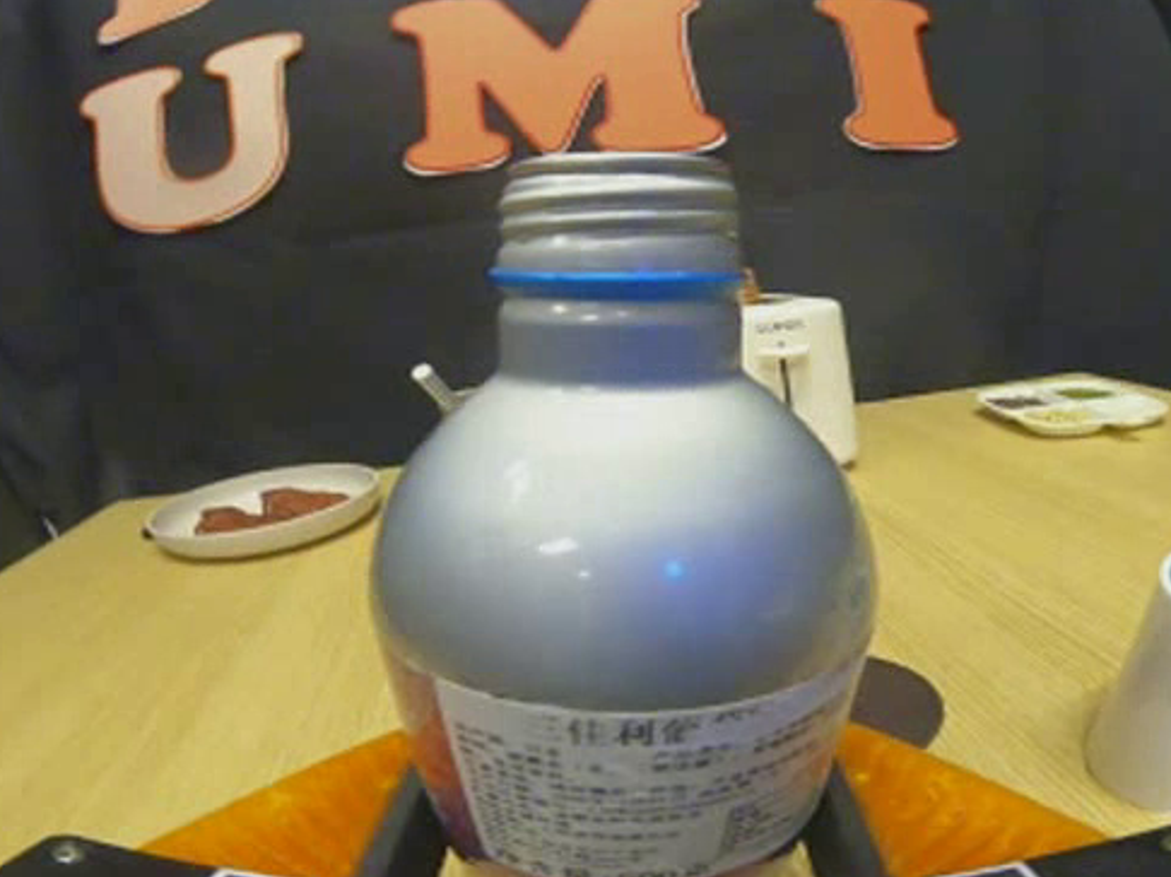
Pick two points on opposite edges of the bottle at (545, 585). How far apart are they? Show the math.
Physical size ~ 5.7 cm
Endpoints: (381, 637), (850, 489)
Size in the image = sqrt((850 - 381)**2 + (637 - 489)**2) = 492 px
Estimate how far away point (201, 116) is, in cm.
66.8
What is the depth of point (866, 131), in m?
0.664
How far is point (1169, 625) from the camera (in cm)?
13.9
